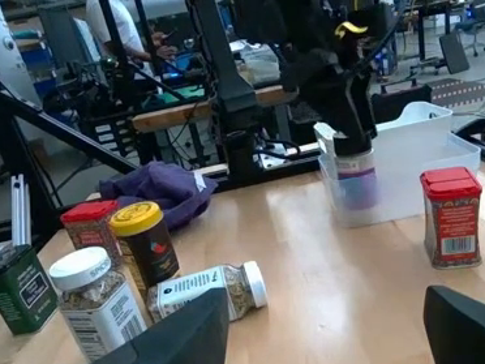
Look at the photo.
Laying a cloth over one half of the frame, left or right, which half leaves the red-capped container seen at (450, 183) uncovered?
Left.
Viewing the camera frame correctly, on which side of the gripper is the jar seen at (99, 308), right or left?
Left.
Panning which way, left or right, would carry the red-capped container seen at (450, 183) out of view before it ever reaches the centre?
Left.
